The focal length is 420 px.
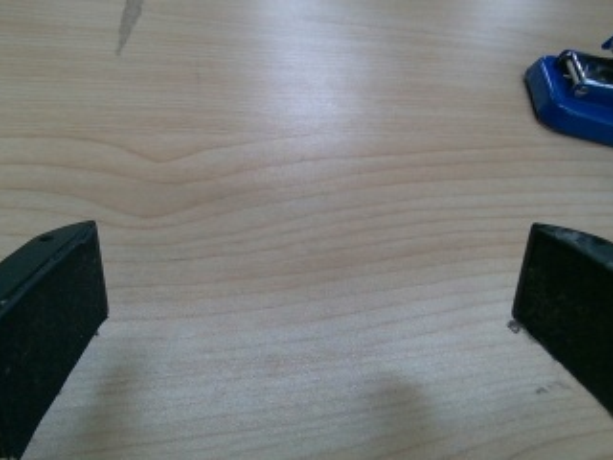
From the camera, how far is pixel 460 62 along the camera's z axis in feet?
0.723

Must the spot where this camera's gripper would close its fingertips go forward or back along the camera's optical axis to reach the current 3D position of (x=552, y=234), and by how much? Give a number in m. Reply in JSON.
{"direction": "back", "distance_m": 0.031}

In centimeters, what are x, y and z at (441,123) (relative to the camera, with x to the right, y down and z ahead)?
(5.8, -4.6, 18.6)

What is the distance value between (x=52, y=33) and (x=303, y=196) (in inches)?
5.47

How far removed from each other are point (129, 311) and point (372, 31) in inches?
7.49

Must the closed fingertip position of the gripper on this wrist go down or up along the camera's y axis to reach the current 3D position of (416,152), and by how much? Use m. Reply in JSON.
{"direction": "up", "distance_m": 0.033}

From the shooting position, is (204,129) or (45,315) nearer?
(45,315)

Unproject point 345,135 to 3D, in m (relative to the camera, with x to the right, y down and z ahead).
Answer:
(0.015, -0.038, 0.170)

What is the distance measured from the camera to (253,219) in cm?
13.7

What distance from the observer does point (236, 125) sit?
16.2 cm

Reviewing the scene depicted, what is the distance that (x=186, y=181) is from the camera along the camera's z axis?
0.461 feet

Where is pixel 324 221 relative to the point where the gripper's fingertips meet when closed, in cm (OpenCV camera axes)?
(0.7, -0.5, 3.0)

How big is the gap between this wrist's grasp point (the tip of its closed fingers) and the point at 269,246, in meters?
0.023

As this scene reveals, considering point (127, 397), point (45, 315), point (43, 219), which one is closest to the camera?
point (45, 315)

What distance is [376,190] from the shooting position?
155mm

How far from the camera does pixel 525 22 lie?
0.858 ft

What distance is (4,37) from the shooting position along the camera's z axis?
168 mm

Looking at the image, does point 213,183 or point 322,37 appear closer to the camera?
point 213,183

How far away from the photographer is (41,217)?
0.121m

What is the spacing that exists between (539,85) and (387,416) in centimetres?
17.4

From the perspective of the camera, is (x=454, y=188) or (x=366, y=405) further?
(x=454, y=188)

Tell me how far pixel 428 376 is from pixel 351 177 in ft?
0.241

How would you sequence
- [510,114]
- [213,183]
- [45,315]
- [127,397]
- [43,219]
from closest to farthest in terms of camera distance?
[45,315]
[127,397]
[43,219]
[213,183]
[510,114]

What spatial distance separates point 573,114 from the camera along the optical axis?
0.191 m

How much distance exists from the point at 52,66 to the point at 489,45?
0.220 meters

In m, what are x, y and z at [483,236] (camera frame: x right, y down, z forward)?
(0.061, 0.002, 0.151)

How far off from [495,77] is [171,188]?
17.2 centimetres
